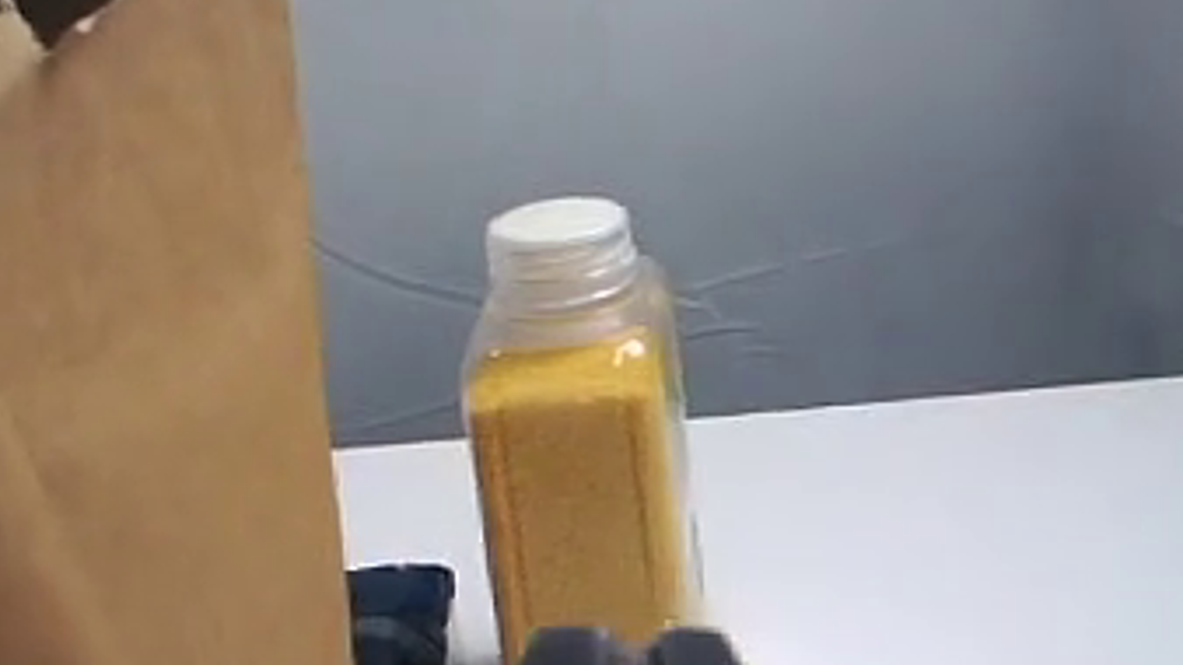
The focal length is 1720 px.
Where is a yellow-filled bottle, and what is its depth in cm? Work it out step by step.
Pixel: (575, 404)
Endpoints: (471, 439), (683, 415)
Span in pixels = sqrt((683 - 471)**2 + (439 - 415)**2) = 213 px
Real span ~ 6.0 cm
Distance from the camera = focal length * real span / span in pixels = 1720 * 6.0 / 213 = 48.5 cm
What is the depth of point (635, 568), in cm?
48.1
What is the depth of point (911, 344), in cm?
100.2
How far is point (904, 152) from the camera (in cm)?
96.0
